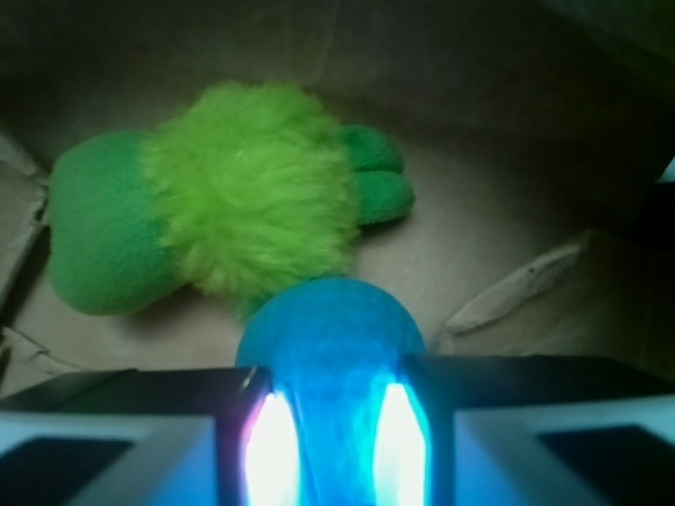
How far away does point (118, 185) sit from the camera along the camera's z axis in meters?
0.066

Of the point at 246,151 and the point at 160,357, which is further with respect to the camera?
the point at 160,357

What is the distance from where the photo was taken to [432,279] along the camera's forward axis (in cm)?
9.4

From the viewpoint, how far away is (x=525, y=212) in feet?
0.309

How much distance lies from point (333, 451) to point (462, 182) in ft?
0.225

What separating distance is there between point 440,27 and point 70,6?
90 mm

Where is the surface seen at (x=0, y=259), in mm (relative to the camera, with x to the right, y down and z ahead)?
(-86, 2, 88)

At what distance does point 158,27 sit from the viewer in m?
0.089

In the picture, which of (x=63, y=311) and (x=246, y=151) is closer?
(x=246, y=151)

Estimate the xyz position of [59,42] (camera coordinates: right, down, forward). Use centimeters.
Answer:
(-7.3, -5.6, 9.2)

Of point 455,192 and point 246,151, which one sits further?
point 455,192

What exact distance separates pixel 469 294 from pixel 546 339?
0.019 meters

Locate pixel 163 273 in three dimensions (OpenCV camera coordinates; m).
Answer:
(-0.033, 0.004, 0.071)

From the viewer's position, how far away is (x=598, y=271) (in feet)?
0.286

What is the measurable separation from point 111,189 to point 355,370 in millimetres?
53

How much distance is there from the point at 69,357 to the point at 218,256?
0.178 feet

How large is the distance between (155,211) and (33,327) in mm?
55

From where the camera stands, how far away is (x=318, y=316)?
2.61 inches

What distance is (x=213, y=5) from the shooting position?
3.35 inches

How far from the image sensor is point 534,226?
0.094m

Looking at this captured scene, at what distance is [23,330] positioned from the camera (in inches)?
3.44
